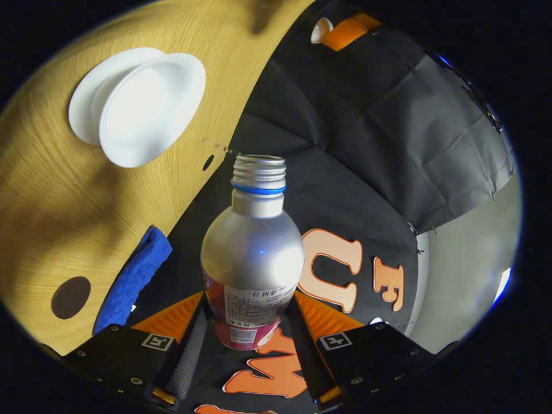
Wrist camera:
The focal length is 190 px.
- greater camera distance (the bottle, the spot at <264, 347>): spot at <264, 347>
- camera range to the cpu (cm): no cpu in this image
